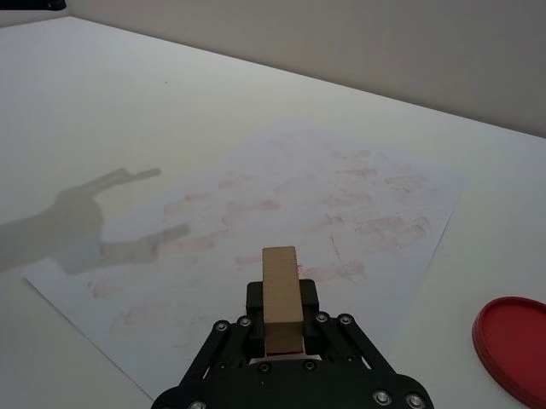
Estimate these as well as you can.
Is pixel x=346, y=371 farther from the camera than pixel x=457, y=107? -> No
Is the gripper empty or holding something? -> Holding something
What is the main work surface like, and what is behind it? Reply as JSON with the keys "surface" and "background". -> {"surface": "white tabletop", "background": "plain pale wall"}
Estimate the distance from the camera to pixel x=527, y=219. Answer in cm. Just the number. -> 27.8
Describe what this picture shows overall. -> A black gripper holds a tan wooden block above a sheet of white paper marked with faint reddish smudges. The gripper's shadow falls to the left, and part of a round red object shows at the right edge.
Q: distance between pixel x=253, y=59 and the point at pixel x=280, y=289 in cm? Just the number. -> 46.5
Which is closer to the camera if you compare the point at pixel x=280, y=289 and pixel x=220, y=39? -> point at pixel x=280, y=289
